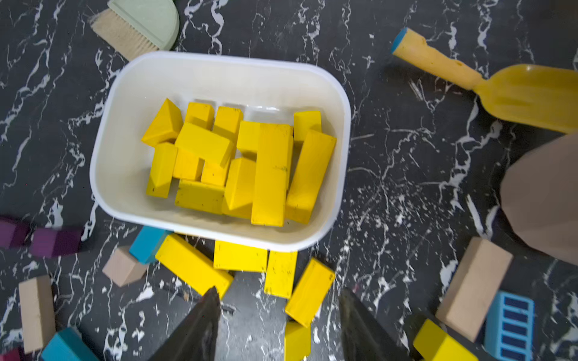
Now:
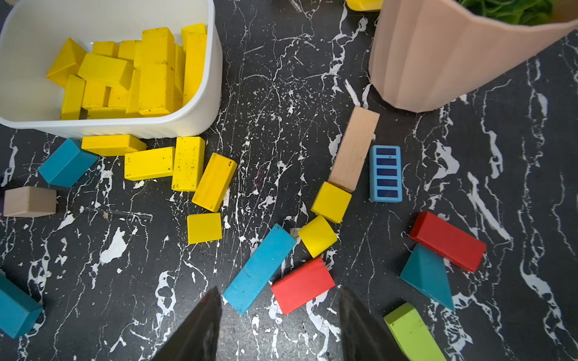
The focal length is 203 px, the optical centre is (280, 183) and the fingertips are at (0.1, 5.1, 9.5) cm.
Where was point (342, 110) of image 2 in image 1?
[460, 231]
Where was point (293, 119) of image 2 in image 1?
[402, 231]
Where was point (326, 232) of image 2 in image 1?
out of view
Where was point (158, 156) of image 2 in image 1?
[252, 251]
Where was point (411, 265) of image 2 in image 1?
out of view
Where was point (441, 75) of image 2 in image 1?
out of view
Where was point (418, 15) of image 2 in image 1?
out of view
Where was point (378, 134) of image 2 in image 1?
[506, 277]
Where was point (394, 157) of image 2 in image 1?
[526, 312]
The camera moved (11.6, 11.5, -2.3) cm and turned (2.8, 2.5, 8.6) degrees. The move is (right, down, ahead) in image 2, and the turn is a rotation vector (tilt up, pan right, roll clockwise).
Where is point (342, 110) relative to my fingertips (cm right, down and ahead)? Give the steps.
In image 1: (460, 231)
Lens distortion: small
Corrected for the turn = (460, 231) rotated by (-2.8, -2.5, -8.6) degrees = (452, 213)
Parallax in x = 452 − 342 = 110 px
Pixels from centre = 452 − 280 = 172 px
Depth = (focal length × move right − pixels from centre × move ahead) ÷ parallax = (203 × 11.6 − 172 × (-2.3)) ÷ 110 = (2354.8 − (-395.6)) ÷ 110 = 2750.4 ÷ 110 = 25.0 cm
Right of the camera ≈ 7.6 cm
Down from the camera ≈ -8.4 cm
Offset = (right, down, depth) − fingertips = (7.6, -8.4, 25.0) − (0.1, 5.1, 9.5) = (7.5, -13.5, 15.5) cm
Between the fingers? no
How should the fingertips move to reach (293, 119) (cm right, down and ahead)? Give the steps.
In image 1: (402, 231)
Lens distortion: small
Corrected for the turn = (402, 231) rotated by (-2.8, -2.5, -8.6) degrees = (398, 222)
Parallax in x = 398 − 293 = 105 px
Pixels from centre = 398 − 280 = 118 px
Depth = (focal length × move right − pixels from centre × move ahead) ÷ parallax = (203 × 11.6 − 118 × (-2.3)) ÷ 105 = (2354.8 − (-271.4)) ÷ 105 = 2626.2 ÷ 105 = 25.0 cm
Right of the camera ≈ 1.6 cm
Down from the camera ≈ -7.3 cm
Offset = (right, down, depth) − fingertips = (1.6, -7.3, 25.0) − (0.1, 5.1, 9.5) = (1.5, -12.4, 15.5) cm
Between the fingers? no
